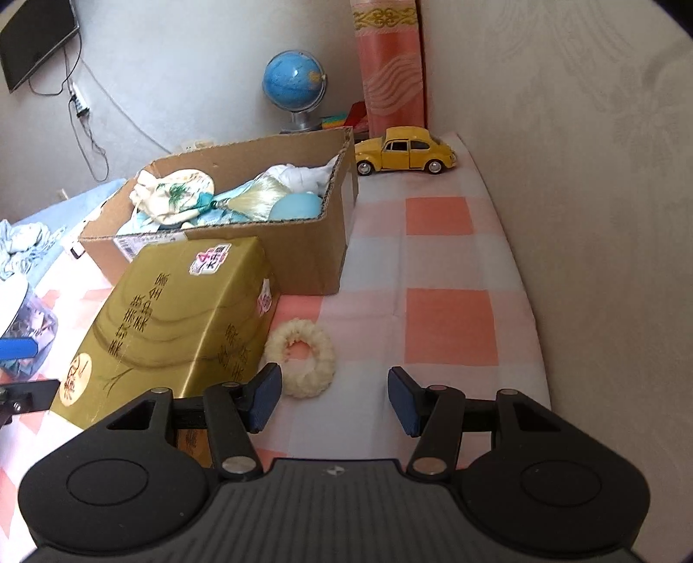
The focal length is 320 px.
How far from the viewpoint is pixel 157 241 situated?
19.5 cm

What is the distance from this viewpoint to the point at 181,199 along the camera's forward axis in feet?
0.787

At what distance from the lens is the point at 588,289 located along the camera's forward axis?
4.79 inches

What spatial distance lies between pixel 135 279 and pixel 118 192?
158 millimetres

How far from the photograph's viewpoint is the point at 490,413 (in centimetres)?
8.4

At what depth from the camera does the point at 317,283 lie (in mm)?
209

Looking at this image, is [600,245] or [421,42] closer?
[600,245]

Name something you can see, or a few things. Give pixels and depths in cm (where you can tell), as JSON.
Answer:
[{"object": "gold tissue pack", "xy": [182, 311], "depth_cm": 14.4}, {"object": "curtain", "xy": [389, 59], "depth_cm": 58.0}, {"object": "tassel", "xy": [256, 201], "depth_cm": 23.6}, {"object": "cream fluffy hair tie", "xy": [301, 357]}, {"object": "yellow toy car", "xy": [404, 149], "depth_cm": 30.4}, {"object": "cardboard box", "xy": [299, 259], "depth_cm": 19.2}]

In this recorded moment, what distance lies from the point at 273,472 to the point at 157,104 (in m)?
1.510

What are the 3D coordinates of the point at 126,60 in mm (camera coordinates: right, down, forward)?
(-890, -996, 857)

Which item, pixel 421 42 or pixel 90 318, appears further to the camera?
pixel 421 42

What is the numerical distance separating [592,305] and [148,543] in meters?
0.176

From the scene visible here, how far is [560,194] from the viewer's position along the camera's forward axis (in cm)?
14.4

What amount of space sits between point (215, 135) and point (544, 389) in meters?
1.399

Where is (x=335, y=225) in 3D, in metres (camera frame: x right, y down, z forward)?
(-0.001, -0.044, 0.197)

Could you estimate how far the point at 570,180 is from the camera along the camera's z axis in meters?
0.130

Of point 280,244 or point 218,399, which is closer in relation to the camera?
point 218,399

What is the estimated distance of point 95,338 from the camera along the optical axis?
14.2 cm
